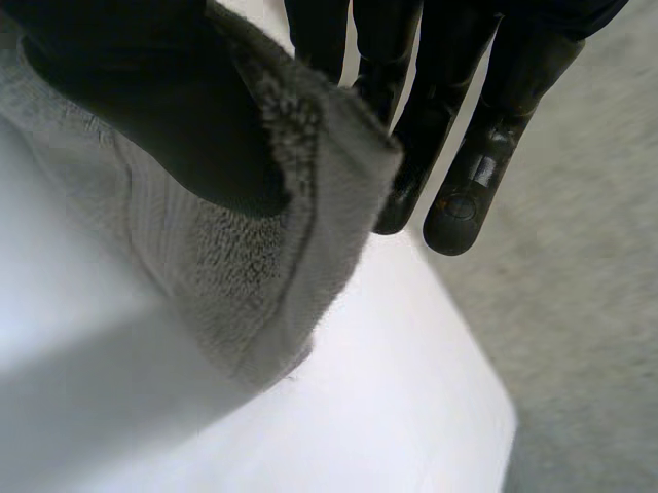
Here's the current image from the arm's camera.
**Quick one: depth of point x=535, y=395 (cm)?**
70.1 cm

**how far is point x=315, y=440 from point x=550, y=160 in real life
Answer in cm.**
52.5 cm

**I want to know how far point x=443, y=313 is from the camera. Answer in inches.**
27.2 in

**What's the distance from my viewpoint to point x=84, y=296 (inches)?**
11.3 in

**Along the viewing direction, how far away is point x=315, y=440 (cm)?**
37.2 cm

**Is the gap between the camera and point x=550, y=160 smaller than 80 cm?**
yes

